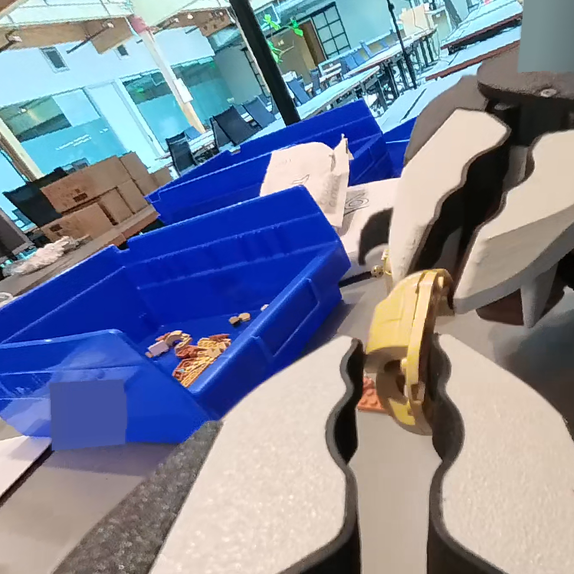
As for pixel (302,469) and pixel (380,342), the farther away is pixel (380,342).
A straight line from pixel (380,342) to pixel (345,287) would be 35 cm long.
The range from the camera to pixel (557,257) is 14 cm.
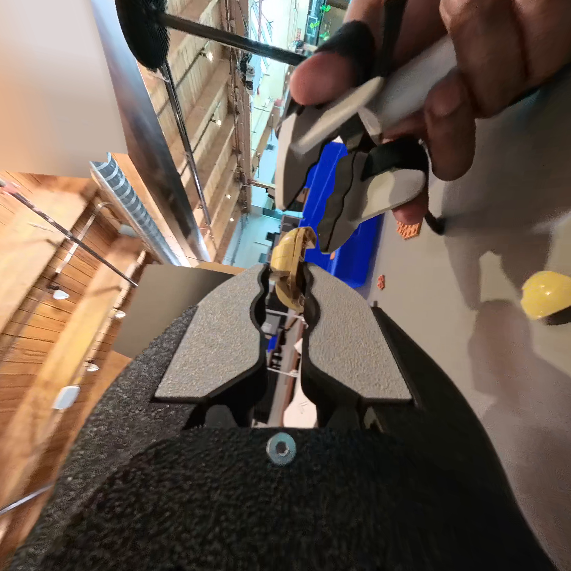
As for the grey table near (494,355) and the blue bin near (356,259), the farther away is the blue bin.
A straight line from the grey table near (494,355) to the blue bin near (356,259) would be 21 cm long.
The range from the camera to pixel (301,289) is 12 cm.
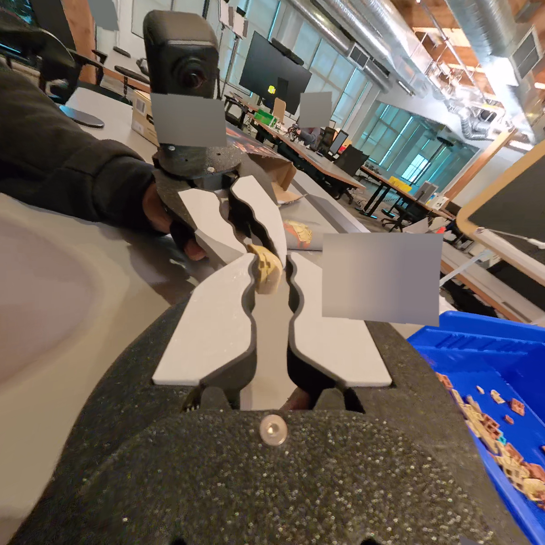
As for the booklet near (301,236) and the assembly near (268,274), the farther away is the booklet.
A straight line from the booklet near (301,236) to the assembly near (268,274) would be 25 cm long.
The range from the camera to pixel (477,32) is 272 cm.
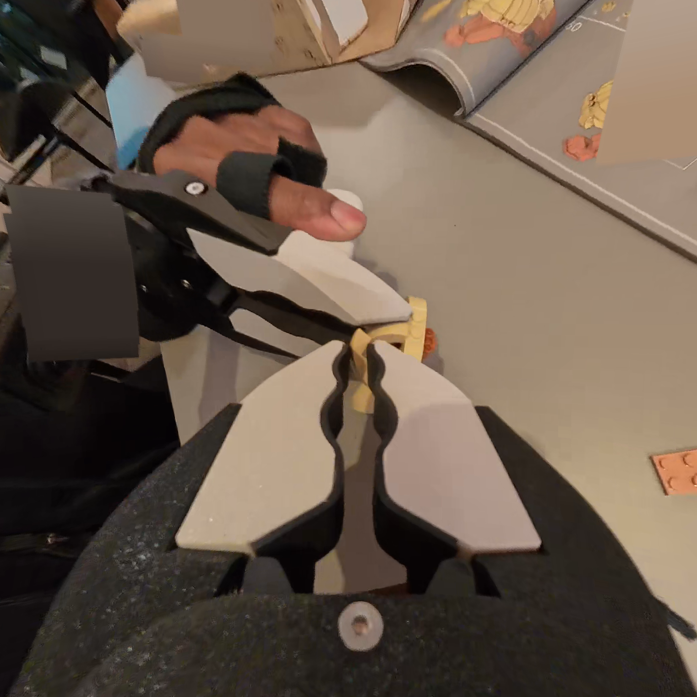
As for the bench near (538,313) and pixel (331,291), the farther away is the bench near (538,313).
A straight line from the cardboard box near (300,27) to the open instruction booklet near (538,51) would be 21 cm long.
The range from the camera to pixel (270,302) is 18 cm.
